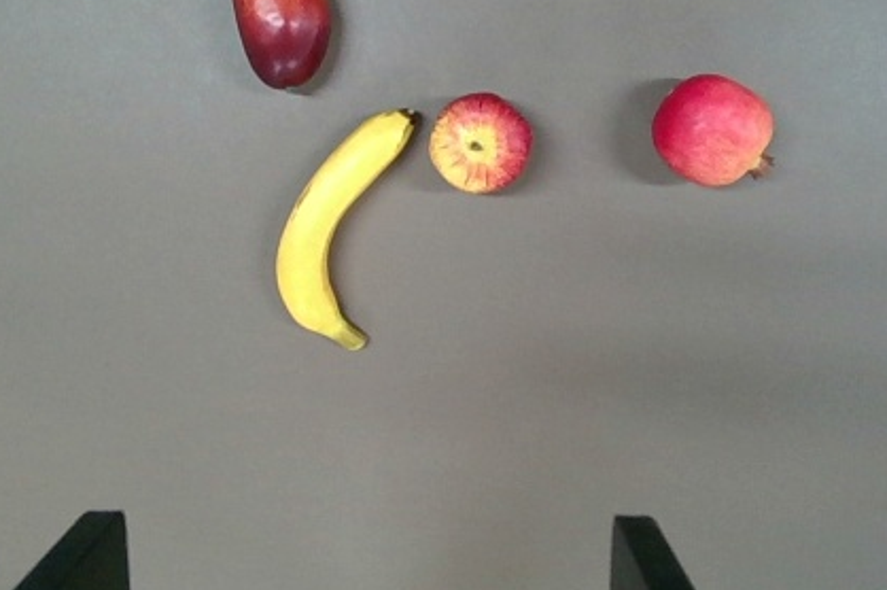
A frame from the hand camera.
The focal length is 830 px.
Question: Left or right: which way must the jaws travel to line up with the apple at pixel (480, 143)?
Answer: right

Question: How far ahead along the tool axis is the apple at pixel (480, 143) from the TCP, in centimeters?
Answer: 41.4

